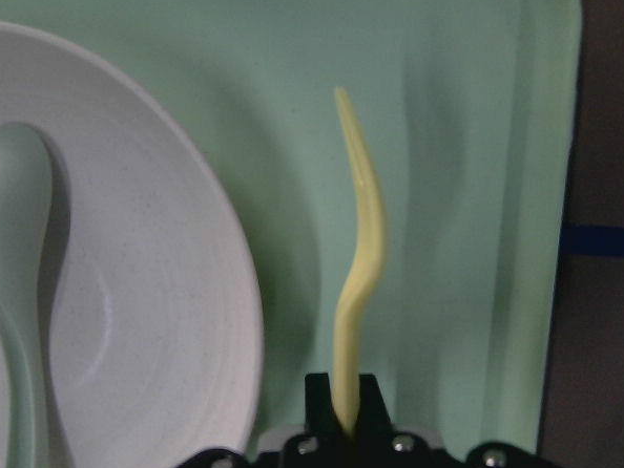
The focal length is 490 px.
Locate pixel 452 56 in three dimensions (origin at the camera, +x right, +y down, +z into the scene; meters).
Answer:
(0.046, -0.058, 0.160)

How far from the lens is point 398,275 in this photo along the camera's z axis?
6.64 inches

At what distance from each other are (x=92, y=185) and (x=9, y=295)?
0.046m

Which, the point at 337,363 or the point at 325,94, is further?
the point at 325,94

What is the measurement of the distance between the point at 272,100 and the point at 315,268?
0.197ft

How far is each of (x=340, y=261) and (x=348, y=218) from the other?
0.015m

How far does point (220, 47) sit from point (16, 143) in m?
0.077

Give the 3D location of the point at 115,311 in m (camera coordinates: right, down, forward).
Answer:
(-0.071, 0.028, 0.176)

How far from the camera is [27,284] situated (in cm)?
16.5

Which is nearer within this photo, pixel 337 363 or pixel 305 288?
pixel 337 363

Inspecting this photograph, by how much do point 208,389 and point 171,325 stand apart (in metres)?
0.026

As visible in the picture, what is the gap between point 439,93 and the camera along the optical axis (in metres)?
0.162

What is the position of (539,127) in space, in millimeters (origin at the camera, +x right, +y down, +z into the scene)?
(73, -34, 158)

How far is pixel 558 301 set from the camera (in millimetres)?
165

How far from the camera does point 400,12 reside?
16.0 centimetres

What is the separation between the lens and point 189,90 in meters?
0.170

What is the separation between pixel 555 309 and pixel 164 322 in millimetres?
135

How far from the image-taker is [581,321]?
165 millimetres

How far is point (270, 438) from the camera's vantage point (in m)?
0.132

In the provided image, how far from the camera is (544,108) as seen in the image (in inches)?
6.18
